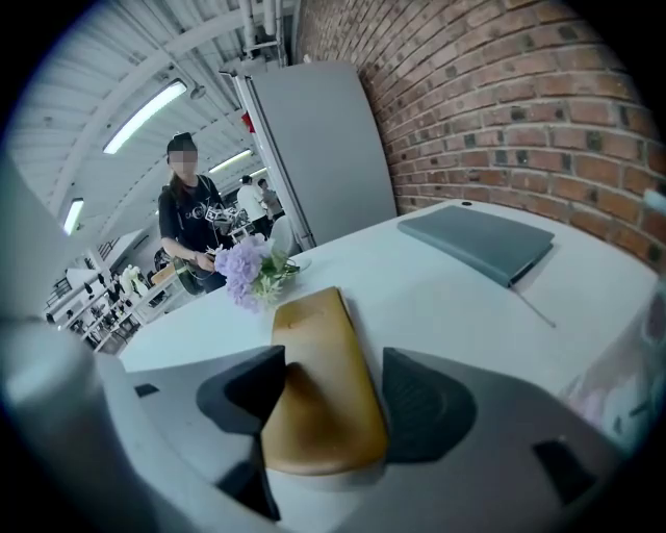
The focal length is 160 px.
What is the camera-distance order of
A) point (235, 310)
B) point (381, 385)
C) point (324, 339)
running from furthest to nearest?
point (235, 310) > point (324, 339) > point (381, 385)

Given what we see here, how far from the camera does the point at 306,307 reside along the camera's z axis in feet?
0.497

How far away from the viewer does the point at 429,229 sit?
227 millimetres

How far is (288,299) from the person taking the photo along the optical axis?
21.8 cm

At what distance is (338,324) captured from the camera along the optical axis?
12.8 cm

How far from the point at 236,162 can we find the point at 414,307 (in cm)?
517.7

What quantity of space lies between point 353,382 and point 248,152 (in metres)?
4.938

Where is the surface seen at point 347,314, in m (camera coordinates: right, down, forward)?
(0.010, 0.040, 0.138)

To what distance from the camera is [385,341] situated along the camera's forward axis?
12.0 centimetres

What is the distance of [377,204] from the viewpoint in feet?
2.547

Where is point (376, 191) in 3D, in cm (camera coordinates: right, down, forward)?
(20.7, -41.1, 74.5)

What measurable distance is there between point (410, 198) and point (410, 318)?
0.826m

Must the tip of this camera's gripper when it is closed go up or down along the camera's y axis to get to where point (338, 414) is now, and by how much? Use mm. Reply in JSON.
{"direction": "down", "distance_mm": 27}

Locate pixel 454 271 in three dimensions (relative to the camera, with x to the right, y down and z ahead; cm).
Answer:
(13.7, 0.0, 15.8)

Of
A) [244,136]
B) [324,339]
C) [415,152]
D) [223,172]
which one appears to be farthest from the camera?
[223,172]

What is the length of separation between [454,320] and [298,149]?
791 millimetres

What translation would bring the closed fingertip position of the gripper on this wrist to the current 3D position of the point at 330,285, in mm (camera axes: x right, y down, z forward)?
(-1, -32, 109)

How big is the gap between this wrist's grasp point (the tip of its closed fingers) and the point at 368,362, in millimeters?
37

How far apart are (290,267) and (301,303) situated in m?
0.137

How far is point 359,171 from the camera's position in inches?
26.94

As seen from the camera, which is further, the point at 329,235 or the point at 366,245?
the point at 329,235

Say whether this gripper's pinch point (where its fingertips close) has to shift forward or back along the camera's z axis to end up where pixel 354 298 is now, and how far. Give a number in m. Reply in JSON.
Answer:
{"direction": "forward", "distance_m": 0.072}

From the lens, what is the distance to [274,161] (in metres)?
0.577

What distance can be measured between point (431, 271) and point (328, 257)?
0.180 meters

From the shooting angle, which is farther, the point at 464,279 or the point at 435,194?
the point at 435,194

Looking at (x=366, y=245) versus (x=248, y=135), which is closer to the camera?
(x=366, y=245)

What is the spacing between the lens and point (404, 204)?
0.824 metres
